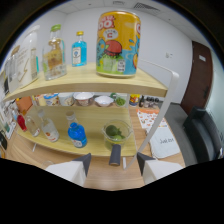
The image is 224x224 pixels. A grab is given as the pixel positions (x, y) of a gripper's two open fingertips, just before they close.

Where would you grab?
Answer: [[66, 133], [84, 118]]

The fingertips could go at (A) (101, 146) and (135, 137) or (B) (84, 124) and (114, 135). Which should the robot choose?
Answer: A

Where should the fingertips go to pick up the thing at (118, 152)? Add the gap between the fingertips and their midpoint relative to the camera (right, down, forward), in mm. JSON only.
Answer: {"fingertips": [[97, 139], [133, 142]], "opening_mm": 82, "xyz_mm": [8, 63, 186]}

